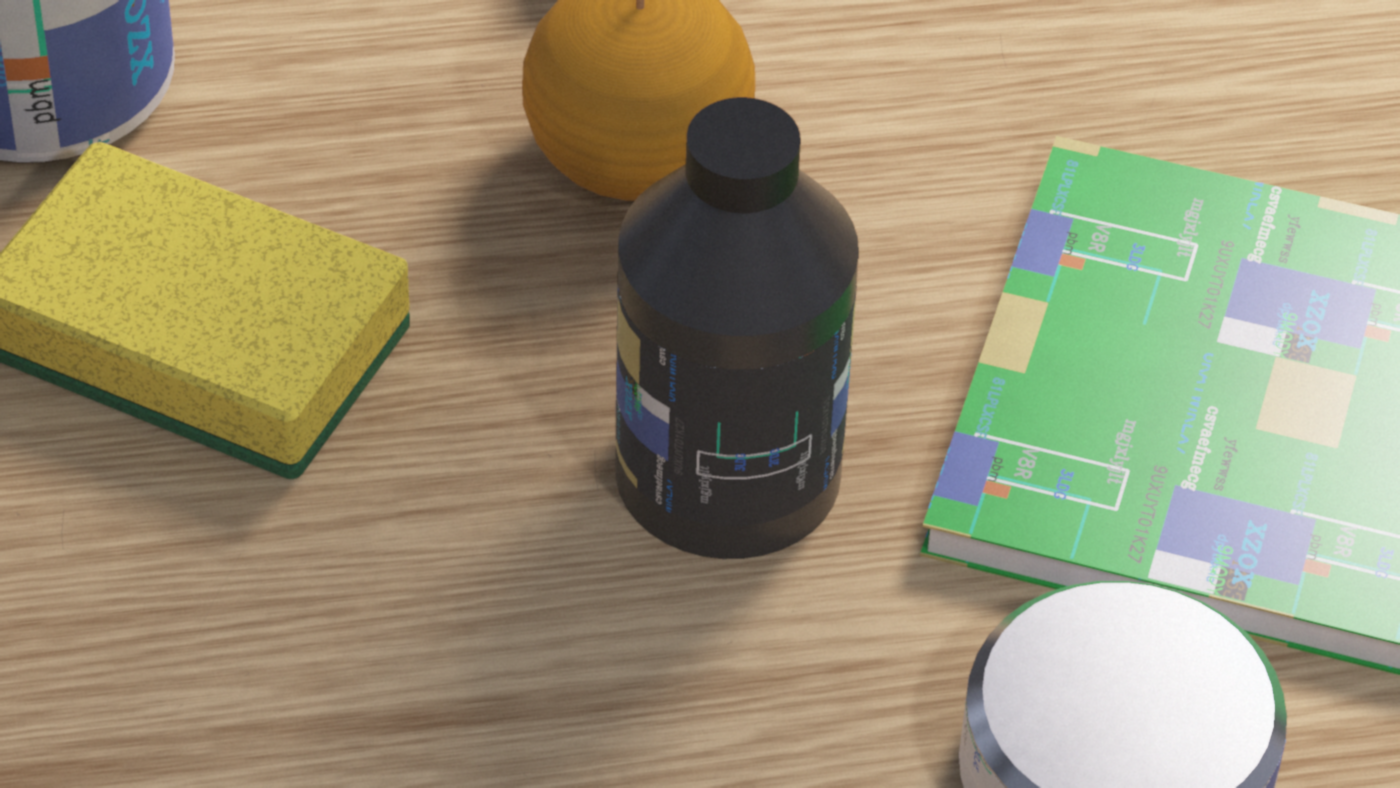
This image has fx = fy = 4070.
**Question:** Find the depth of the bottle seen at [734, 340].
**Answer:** About 42.3 inches

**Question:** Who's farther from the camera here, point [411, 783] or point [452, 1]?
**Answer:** Point [452, 1]

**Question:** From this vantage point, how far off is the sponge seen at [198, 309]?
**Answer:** About 45.8 inches

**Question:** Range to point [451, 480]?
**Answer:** About 45.8 inches

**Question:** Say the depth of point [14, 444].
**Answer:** About 45.9 inches

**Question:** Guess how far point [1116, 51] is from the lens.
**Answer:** About 50.5 inches

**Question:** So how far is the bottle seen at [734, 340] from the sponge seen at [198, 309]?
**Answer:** About 7.0 inches

